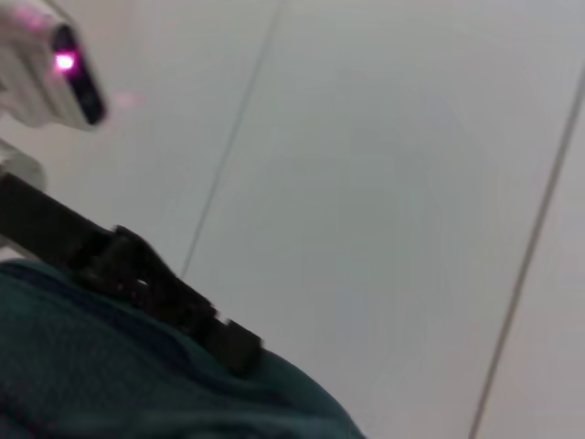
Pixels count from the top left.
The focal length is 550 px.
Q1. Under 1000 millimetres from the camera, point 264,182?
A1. yes

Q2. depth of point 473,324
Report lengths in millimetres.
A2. 396 millimetres

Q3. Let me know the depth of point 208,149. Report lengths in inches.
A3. 24.0 inches

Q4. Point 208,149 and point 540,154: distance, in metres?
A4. 0.346 metres

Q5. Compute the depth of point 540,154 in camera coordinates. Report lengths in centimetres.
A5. 39.4 centimetres

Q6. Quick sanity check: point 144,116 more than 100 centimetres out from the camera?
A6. no

